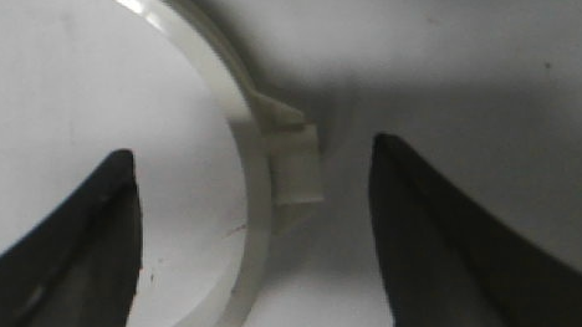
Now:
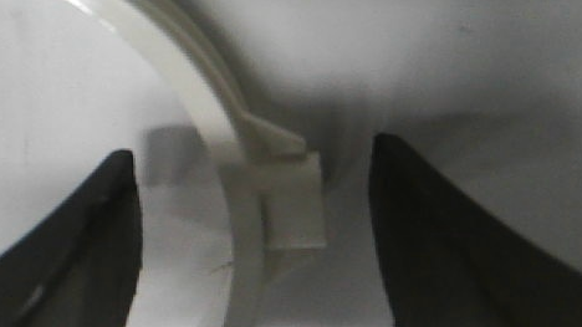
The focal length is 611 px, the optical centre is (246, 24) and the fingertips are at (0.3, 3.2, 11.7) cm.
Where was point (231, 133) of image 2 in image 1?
[246, 111]
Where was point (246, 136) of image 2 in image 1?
[257, 111]
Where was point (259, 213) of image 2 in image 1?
[268, 175]
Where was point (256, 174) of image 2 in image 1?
[265, 143]
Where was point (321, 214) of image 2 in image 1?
[319, 173]
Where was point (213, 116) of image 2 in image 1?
[231, 97]
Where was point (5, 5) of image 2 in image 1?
[57, 10]
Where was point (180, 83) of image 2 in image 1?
[205, 70]
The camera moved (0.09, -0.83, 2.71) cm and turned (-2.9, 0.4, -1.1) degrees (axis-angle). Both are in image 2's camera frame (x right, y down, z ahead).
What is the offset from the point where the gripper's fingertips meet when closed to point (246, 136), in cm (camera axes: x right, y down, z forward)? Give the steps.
Same point in image 1: (257, 111)
Lens distortion: small
With the camera's turn undone = (257, 111) rotated by (2.9, -0.4, 1.1) degrees = (251, 80)
Parallax in y = 80 - 136 = -56 px
Pixels from centre = 80 - 24 = 56 px
Depth = (focal length * move down - pixels from centre * move ahead) / parallax = (611 * (-0.83) - 56 * 2.71) / (-56) = (-507.13 - 151.76) / (-56) = -658.89 / (-56) = 11.8 cm
Right of the camera = (x - centre x) * depth / focal length = (246 - 246) * 11.8 / 611 = 0.0 cm
Down from the camera = (y - centre y) * depth / focal length = (136 - 24) * 11.8 / 611 = 2.2 cm
Offset = (right, down, depth) - fingertips = (0.0, 2.2, 11.8) - (0.3, 3.2, 11.7) = (-0.3, -1.0, 0.1) cm
Between the fingers? maybe
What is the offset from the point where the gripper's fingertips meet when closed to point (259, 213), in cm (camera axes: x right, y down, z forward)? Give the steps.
Same point in image 1: (268, 175)
Lens distortion: small
With the camera's turn undone = (268, 175) rotated by (2.9, -0.4, 1.1) degrees = (261, 143)
Parallax in y = 143 - 213 = -70 px
Pixels from centre = 143 - 24 = 119 px
Depth = (focal length * move down - pixels from centre * move ahead) / parallax = (611 * (-0.83) - 119 * 2.71) / (-70) = (-507.13 - 322.49) / (-70) = -829.62 / (-70) = 11.9 cm
Right of the camera = (x - centre x) * depth / focal length = (259 - 246) * 11.9 / 611 = 0.3 cm
Down from the camera = (y - centre y) * depth / focal length = (213 - 24) * 11.9 / 611 = 3.7 cm
Offset = (right, down, depth) - fingertips = (0.3, 3.7, 11.9) - (0.3, 3.2, 11.7) = (0.0, 0.5, 0.2) cm
Between the fingers? yes
